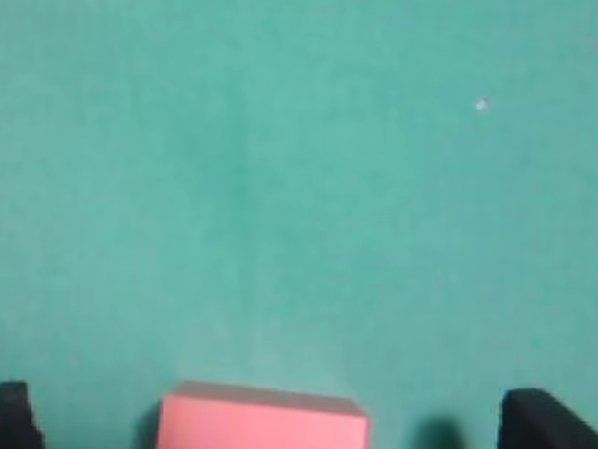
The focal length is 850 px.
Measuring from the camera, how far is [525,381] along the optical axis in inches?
6.03

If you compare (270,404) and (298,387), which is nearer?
(270,404)

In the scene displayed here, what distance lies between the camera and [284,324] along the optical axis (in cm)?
15.3

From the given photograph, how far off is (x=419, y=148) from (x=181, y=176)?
0.04m

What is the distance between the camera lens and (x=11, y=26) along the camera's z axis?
0.515 feet

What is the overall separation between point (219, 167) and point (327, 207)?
0.069ft

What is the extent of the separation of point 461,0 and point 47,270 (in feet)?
0.30

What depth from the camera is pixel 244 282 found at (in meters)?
0.15

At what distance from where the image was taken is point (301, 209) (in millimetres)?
155

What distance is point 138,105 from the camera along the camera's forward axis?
0.15 metres

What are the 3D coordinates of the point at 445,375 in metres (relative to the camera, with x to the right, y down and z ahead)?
(0.026, 0.026, 0.152)

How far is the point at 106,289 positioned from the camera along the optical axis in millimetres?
152

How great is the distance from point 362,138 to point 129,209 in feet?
0.15

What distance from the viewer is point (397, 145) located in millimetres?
156

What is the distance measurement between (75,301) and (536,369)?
8.2cm

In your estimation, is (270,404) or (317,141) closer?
(270,404)

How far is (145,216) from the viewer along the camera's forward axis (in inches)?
6.05

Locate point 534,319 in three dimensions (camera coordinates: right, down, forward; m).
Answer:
(0.042, 0.017, 0.154)

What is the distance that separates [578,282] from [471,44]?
0.155 ft

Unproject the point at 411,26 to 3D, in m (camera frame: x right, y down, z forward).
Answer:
(0.021, -0.037, 0.159)
